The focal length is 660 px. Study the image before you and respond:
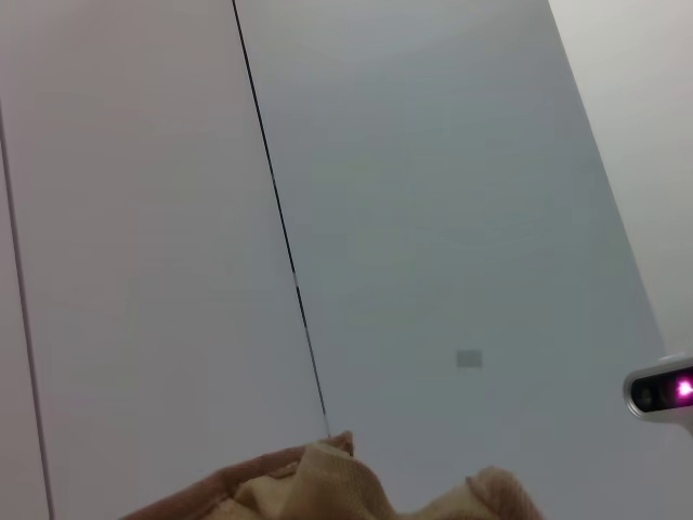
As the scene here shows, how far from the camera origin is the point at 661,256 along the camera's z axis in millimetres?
1446

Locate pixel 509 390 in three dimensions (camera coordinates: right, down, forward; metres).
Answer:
(0.181, 0.136, 0.706)

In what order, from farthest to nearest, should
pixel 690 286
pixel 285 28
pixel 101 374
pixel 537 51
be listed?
1. pixel 690 286
2. pixel 285 28
3. pixel 537 51
4. pixel 101 374

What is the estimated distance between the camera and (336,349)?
815 millimetres

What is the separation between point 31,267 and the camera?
0.525 metres

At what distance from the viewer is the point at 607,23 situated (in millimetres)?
1561

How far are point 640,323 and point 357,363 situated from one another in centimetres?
31.5

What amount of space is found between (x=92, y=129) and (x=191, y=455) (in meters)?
0.319

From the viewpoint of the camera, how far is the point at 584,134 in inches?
27.73

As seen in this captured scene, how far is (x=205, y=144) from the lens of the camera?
0.778 metres

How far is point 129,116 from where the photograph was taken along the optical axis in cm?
67.9

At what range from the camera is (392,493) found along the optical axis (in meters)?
0.757

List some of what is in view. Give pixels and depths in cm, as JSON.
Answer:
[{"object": "pale panelled wall", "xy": [413, 196], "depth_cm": 79.0}]

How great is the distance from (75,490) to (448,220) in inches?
18.63

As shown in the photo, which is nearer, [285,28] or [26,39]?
[26,39]

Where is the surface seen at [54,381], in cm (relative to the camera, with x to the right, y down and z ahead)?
(-21.9, 9.2, 51.2)

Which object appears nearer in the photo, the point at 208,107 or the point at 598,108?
the point at 208,107

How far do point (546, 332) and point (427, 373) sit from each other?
14.1cm
